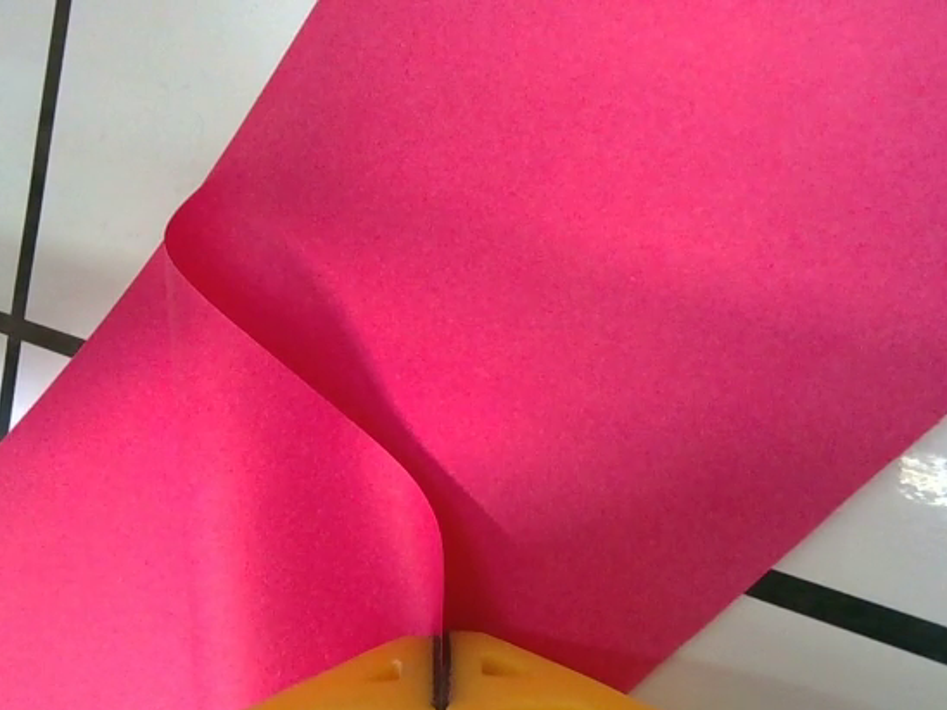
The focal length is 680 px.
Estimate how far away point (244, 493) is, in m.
0.102
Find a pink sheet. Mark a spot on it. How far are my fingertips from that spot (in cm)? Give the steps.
Where the fingertips would meet: pixel (443, 673), depth ≈ 9.3 cm
Pink sheet: pixel (588, 285), depth ≈ 8.5 cm
Ahead = object depth − fingertip depth = 8.5 − 9.3 = -0.8 cm
Right of the fingertips ≈ 1.8 cm
Down from the fingertips ≈ -5.1 cm
Distance = √(ahead² + right² + down²) = √((-0.8)² + 1.8² + (-5.1)²) = 5.5 cm
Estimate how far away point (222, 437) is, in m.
0.104
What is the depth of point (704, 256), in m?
0.080
